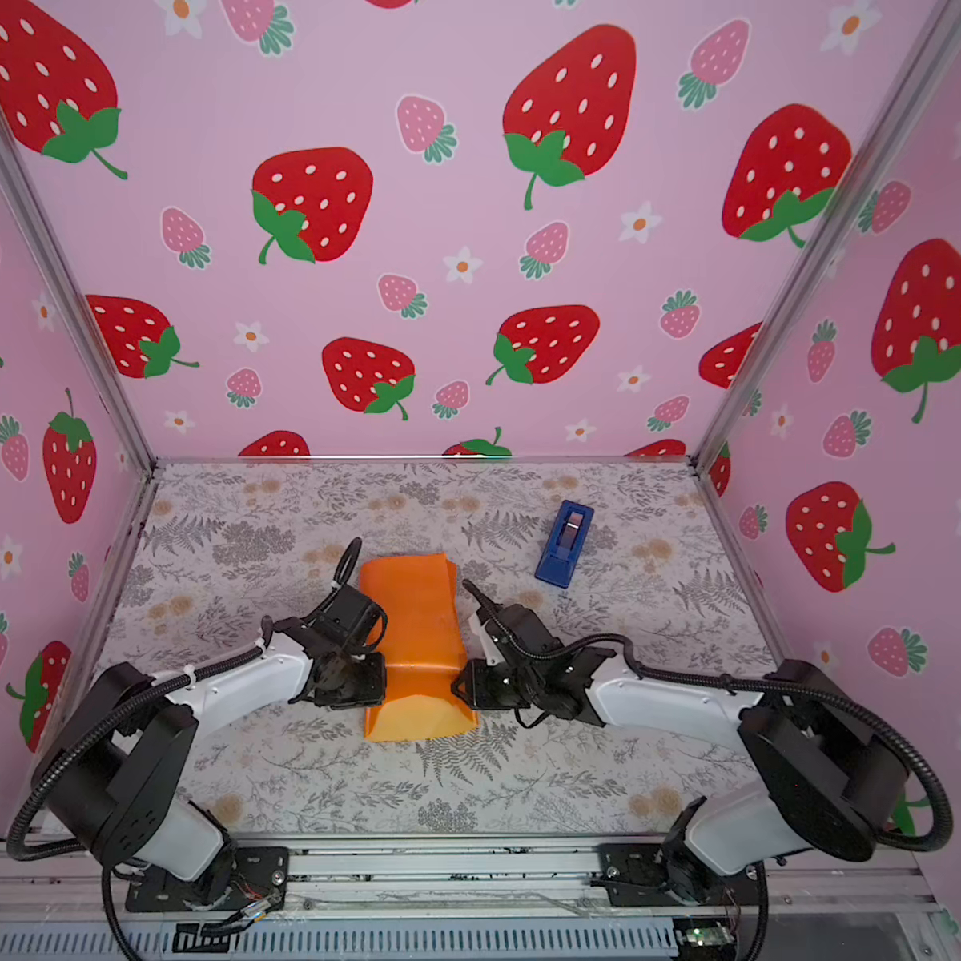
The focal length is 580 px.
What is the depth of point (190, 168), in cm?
84.4
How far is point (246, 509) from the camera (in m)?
1.164
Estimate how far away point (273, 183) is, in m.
0.858
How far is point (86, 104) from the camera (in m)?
0.777
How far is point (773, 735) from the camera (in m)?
0.451
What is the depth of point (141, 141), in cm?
81.7
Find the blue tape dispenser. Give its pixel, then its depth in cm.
(557, 563), 101.0 cm
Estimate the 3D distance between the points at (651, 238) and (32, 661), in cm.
116.8
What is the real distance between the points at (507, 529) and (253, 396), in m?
0.565
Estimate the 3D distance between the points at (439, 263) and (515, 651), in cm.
63.5
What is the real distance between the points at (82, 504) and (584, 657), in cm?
87.9
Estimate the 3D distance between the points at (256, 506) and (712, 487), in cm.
96.5
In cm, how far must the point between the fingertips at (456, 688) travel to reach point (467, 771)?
11.7
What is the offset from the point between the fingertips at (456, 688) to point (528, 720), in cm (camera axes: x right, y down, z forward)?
10.8, 4.8, -0.2
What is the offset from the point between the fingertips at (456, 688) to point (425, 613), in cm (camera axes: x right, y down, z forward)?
-4.6, -11.0, 2.8
